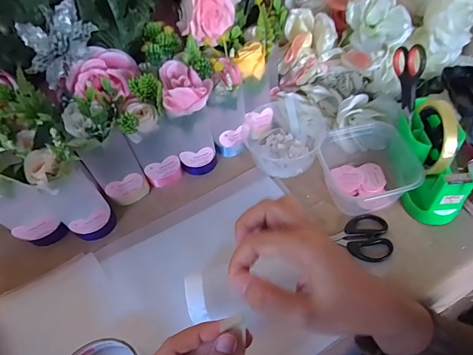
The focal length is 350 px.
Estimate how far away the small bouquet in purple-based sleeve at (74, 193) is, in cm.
38.7
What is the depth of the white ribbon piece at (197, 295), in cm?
35.1
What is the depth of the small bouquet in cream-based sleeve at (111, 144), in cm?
40.7
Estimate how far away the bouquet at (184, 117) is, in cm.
44.9
